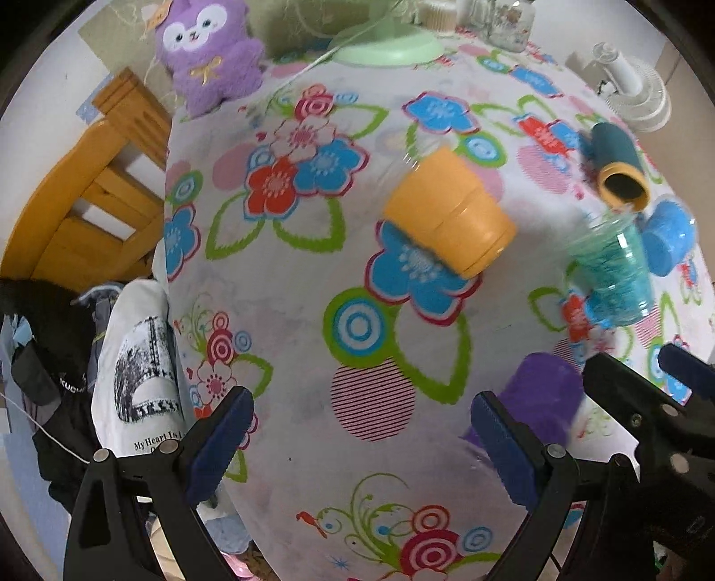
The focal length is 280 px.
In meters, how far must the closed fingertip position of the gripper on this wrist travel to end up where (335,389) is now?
0.063

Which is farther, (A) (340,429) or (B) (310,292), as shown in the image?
(B) (310,292)

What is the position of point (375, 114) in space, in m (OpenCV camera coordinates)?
(0.016, -0.207, 0.234)

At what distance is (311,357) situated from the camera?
0.194 metres

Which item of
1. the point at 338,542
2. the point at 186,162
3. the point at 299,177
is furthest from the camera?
the point at 186,162

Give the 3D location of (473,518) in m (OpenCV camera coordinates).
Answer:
(0.088, 0.161, 0.155)

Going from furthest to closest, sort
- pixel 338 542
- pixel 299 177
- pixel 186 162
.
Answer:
1. pixel 186 162
2. pixel 299 177
3. pixel 338 542

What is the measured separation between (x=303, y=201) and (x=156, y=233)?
523 mm

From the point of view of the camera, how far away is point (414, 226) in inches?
6.39

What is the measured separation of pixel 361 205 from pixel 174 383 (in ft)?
1.177

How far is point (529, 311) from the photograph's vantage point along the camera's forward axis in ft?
0.599

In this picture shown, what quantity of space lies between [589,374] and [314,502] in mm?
197

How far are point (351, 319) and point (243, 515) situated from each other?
0.642 feet

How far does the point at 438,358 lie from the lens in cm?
18.4

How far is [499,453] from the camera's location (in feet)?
0.267

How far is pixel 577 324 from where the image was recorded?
0.175 metres

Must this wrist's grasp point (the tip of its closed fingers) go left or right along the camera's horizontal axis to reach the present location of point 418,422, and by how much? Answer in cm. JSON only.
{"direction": "right", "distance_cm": 4.0}

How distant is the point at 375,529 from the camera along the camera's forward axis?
6.37 inches

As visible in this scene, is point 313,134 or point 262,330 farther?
point 313,134

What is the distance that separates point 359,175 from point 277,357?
16.7 centimetres

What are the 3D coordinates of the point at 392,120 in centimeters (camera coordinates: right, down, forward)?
(3.3, -19.4, 23.0)

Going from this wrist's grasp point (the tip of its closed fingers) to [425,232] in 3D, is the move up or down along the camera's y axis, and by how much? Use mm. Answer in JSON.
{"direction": "up", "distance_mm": 83}

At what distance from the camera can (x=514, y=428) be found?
0.079 meters

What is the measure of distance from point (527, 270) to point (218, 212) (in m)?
0.282

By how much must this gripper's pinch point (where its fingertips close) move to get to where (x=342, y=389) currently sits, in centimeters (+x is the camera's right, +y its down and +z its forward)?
(-1.2, 2.0, 5.6)

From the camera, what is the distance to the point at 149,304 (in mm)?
380
